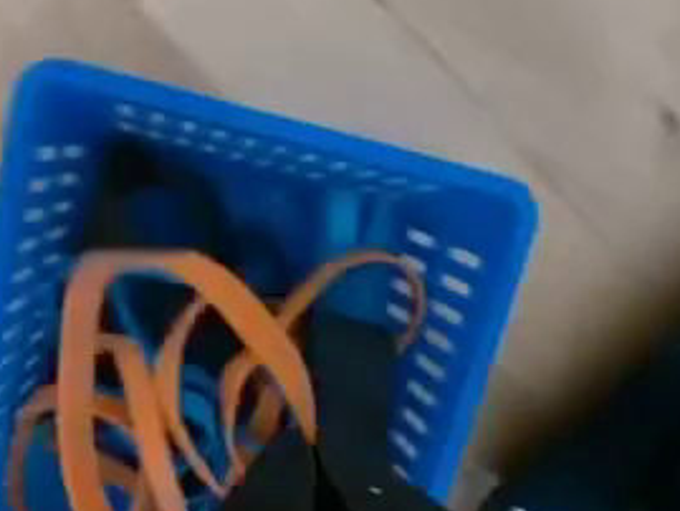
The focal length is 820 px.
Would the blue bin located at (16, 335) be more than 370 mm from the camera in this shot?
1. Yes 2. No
2.
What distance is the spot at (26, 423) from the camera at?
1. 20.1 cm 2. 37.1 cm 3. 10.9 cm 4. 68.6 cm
1.
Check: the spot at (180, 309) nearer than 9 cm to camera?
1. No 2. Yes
1.
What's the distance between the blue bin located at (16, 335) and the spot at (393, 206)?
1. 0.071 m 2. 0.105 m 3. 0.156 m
2.
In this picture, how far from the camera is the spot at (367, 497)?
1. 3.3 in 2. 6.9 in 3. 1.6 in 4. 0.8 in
1.
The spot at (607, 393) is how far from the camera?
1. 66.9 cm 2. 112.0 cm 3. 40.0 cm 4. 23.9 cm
4.
